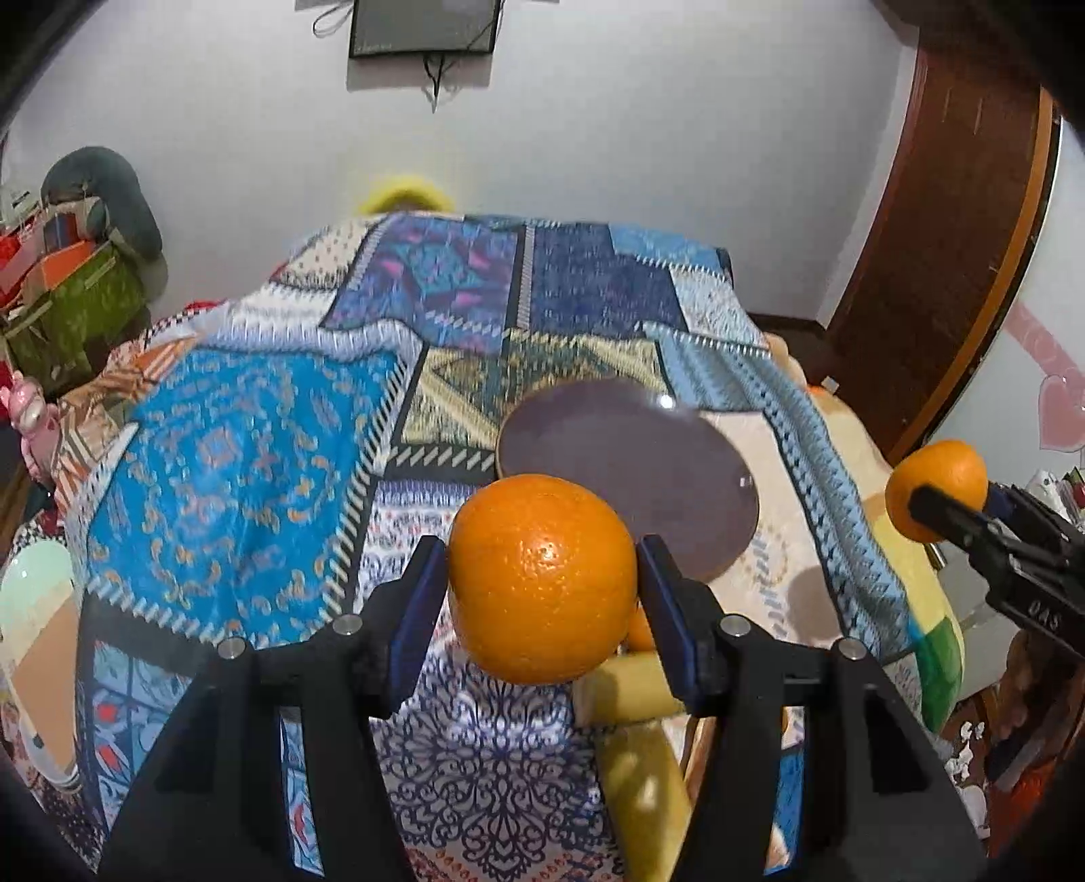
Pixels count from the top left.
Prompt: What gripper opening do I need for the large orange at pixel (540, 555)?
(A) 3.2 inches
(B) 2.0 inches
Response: B

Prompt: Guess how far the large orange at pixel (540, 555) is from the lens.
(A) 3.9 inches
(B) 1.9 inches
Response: A

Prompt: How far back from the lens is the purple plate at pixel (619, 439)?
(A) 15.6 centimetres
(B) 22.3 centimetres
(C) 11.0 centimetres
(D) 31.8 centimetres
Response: D

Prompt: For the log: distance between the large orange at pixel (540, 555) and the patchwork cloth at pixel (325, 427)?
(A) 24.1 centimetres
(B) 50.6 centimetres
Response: A

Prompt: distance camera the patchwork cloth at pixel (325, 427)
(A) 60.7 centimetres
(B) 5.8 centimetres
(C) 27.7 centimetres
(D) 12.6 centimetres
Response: C

